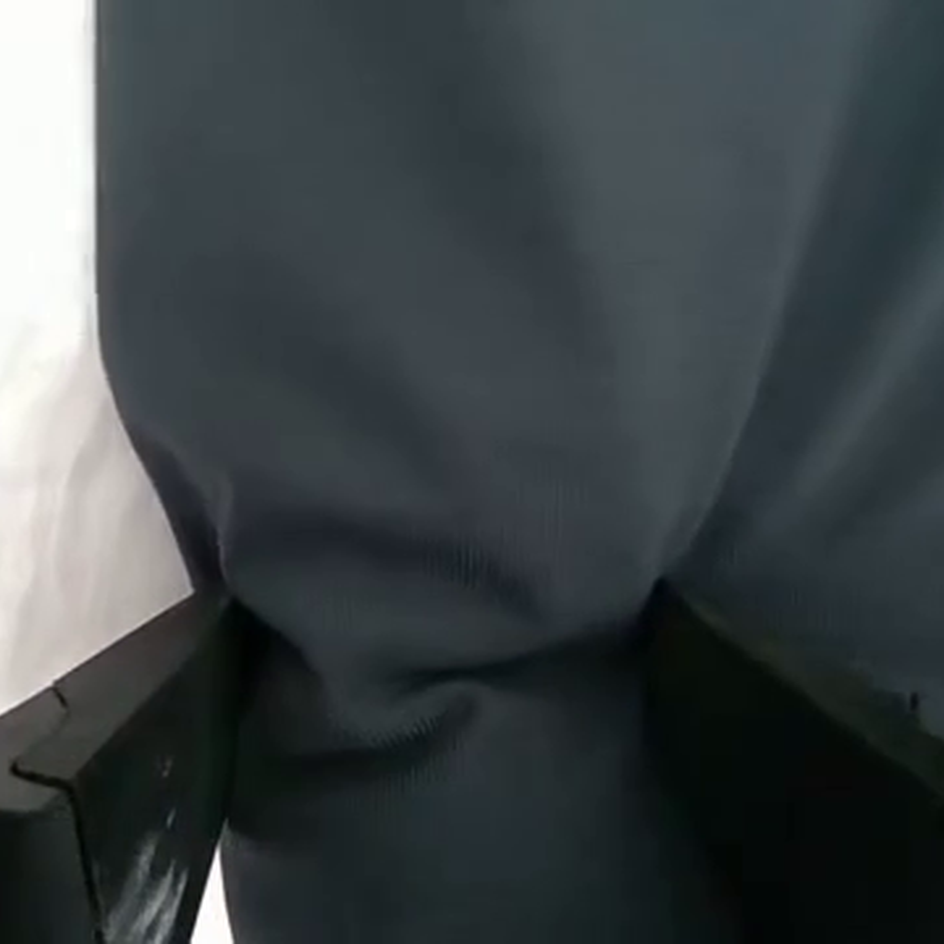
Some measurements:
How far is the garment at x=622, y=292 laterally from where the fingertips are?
Roughly 19 mm to the right for the garment at x=622, y=292.

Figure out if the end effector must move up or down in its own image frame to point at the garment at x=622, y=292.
Up, in the camera frame.

